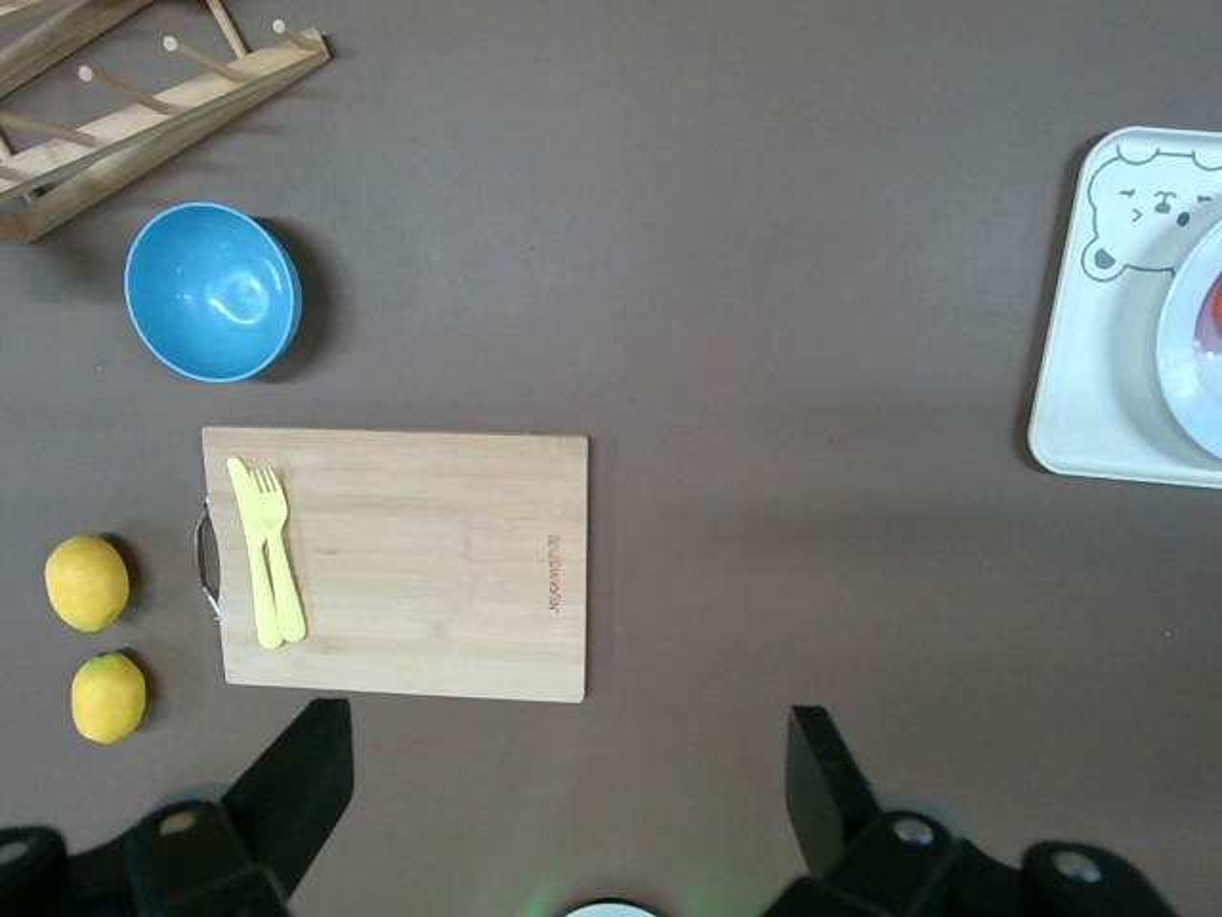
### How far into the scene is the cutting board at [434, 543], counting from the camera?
About 63.7 cm

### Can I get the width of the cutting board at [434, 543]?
About 32.4 cm

